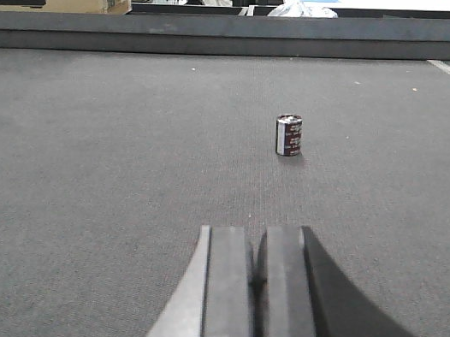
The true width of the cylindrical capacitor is 30 mm.
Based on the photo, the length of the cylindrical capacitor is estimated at 48 mm.
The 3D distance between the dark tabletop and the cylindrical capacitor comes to 198 mm.
